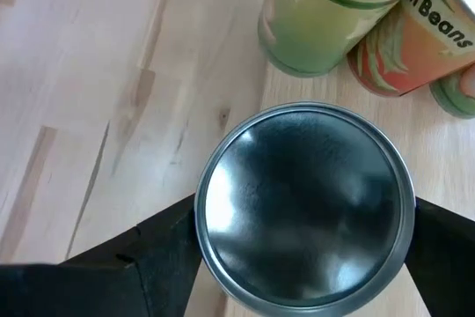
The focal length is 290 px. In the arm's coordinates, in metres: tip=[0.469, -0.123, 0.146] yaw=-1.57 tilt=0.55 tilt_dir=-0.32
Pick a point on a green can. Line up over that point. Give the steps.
Green can: at (311, 30)
Going straight down, the gripper lands at: (305, 208)
Gap right in the picture ≈ 0.010 m
Gap up in the picture ≈ 0.089 m
Picture right, in the arm's axes = (cos(yaw), sin(yaw)) = (cos(-1.57), sin(-1.57)) = (0.001, -1.000)
Picture up, in the arm's axes = (-sin(yaw), cos(yaw)) = (1.000, 0.001)
Move = gap right · picture right + gap up · picture up = 0.010 · (0.001, -1.000) + 0.089 · (1.000, 0.001) = (0.089, -0.010) m
Goal = tip + move = (0.469, -0.123) + (0.089, -0.010) = (0.558, -0.133) m
Distance to move = √(0.089² + (-0.010)²) = 0.090 m
Already lined up (within 0.02 m)? 0.090 ≥ 0.02, so no
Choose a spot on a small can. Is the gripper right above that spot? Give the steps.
Small can: at (434, 35)
Going straight down, the gripper lands at: (305, 208)
Gap right in the picture ≈ 0.067 m
Gap up in the picture ≈ 0.083 m
Picture right, in the arm's axes = (cos(yaw), sin(yaw)) = (cos(-1.57), sin(-1.57)) = (0.001, -1.000)
Picture up, in the arm's axes = (-sin(yaw), cos(yaw)) = (1.000, 0.001)
Move = gap right · picture right + gap up · picture up = 0.067 · (0.001, -1.000) + 0.083 · (1.000, 0.001) = (0.083, -0.067) m
Goal = tip + move = (0.469, -0.123) + (0.083, -0.067) = (0.552, -0.190) m
Distance to move = √(0.083² + (-0.067)²) = 0.107 m
Lined up (within 0.02 m)? 0.107 ≥ 0.02, so no
